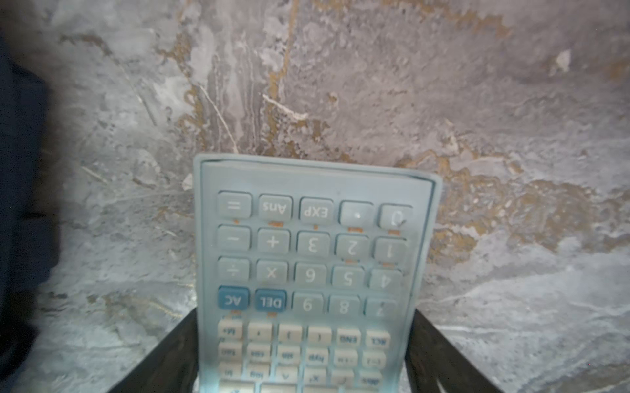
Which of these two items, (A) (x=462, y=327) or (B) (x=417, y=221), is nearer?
(B) (x=417, y=221)

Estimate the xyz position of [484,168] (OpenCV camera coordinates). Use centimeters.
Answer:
(7.3, -0.9, 8.7)

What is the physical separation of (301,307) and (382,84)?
0.080 metres

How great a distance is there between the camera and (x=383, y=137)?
0.083 m

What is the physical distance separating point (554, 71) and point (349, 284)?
0.103 meters

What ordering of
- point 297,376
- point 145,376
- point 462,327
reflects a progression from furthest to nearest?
point 462,327 > point 297,376 > point 145,376

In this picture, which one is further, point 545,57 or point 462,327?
point 462,327

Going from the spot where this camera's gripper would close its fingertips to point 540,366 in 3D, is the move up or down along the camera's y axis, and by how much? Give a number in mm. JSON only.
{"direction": "down", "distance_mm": 29}

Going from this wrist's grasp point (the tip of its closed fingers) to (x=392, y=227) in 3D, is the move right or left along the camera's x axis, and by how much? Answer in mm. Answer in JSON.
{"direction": "right", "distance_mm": 31}

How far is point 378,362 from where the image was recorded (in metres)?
0.082

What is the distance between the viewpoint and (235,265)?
73 mm

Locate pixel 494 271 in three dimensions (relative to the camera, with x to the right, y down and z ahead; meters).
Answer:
(0.085, 0.032, 0.096)

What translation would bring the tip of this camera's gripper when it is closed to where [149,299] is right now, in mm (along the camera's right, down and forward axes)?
(-64, -7, 2)

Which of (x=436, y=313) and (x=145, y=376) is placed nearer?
(x=145, y=376)

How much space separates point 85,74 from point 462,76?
134 mm

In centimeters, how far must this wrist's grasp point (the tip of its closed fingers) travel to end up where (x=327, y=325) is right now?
2.1

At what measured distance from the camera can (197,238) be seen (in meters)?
0.072

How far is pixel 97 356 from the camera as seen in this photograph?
4.01 inches

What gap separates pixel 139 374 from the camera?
6.2cm

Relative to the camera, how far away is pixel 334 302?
76mm

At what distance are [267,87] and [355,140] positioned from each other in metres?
0.037

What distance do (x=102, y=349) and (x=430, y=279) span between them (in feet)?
0.497

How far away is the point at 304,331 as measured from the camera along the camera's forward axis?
0.256 ft

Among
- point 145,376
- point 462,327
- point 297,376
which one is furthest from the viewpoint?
point 462,327

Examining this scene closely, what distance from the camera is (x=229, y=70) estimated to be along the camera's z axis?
0.078 m

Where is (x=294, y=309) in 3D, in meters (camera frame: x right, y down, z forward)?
(-0.002, 0.038, 0.076)

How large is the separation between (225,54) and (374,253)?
0.266ft
